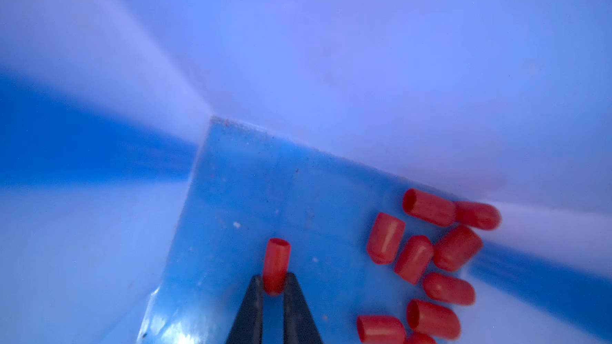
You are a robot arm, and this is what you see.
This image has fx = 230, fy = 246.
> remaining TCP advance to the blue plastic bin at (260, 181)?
1.1 in
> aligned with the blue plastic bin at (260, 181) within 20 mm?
No
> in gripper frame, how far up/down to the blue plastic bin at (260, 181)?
Up 1.2 in
